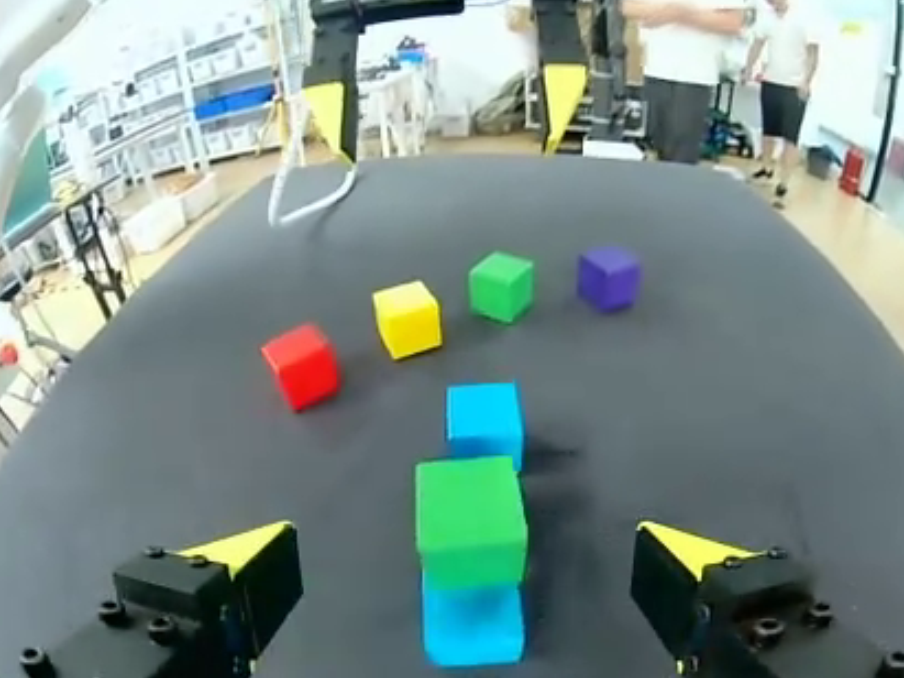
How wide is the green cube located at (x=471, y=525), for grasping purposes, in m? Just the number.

0.030

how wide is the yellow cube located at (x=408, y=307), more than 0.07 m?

No

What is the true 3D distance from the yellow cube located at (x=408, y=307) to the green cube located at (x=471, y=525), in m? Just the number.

0.160

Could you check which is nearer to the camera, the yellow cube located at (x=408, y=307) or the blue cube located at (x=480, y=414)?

blue cube

